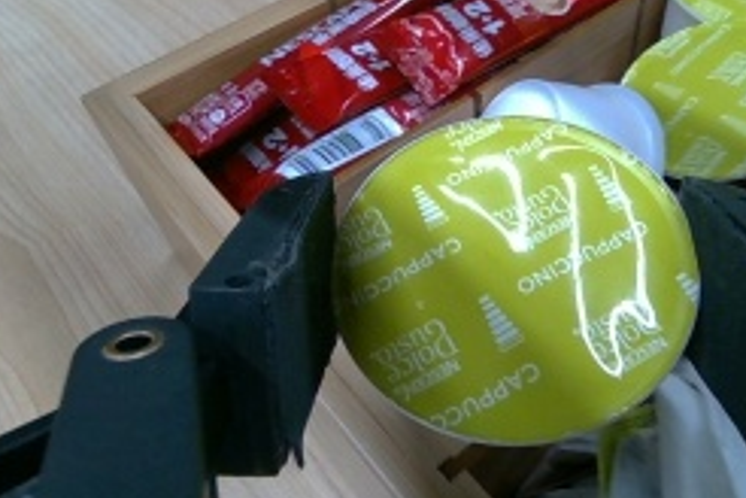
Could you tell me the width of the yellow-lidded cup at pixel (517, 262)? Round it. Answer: 5cm
